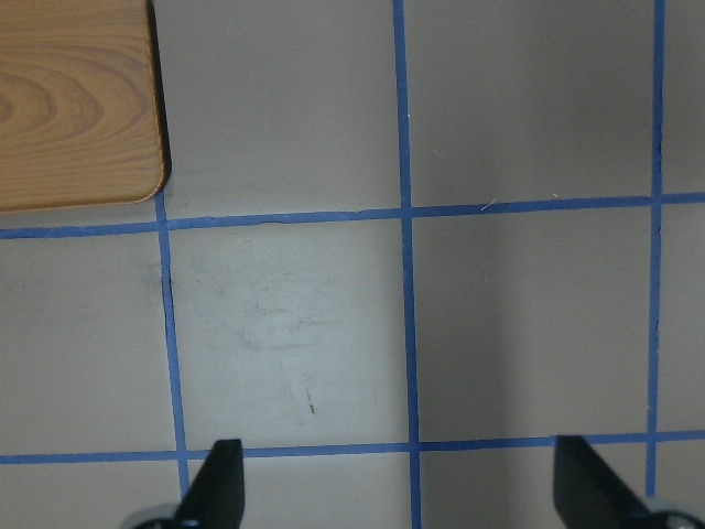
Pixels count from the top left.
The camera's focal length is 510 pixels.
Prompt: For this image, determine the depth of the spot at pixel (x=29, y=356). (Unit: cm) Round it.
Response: Around 52 centimetres.

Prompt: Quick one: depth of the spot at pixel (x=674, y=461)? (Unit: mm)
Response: Around 519 millimetres.

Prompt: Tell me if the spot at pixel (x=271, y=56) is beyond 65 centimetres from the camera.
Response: No.

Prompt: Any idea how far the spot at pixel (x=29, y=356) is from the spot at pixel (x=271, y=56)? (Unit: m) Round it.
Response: Around 0.39 metres.

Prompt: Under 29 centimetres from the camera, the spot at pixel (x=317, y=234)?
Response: No.

